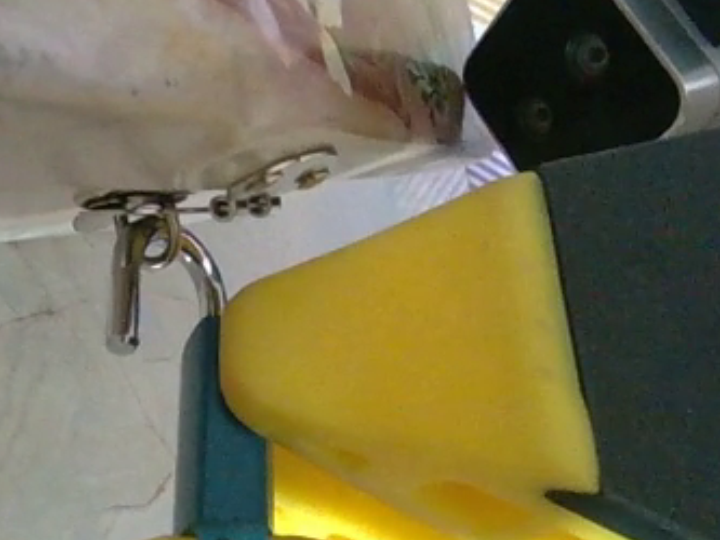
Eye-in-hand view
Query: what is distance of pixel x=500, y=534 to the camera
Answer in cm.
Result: ~9.6 cm
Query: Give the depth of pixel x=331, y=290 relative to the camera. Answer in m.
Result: ~0.095 m
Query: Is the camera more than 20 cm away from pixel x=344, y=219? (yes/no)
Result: Yes
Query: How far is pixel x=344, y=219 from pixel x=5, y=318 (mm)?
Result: ~213 mm
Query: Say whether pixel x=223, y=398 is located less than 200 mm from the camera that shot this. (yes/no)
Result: Yes
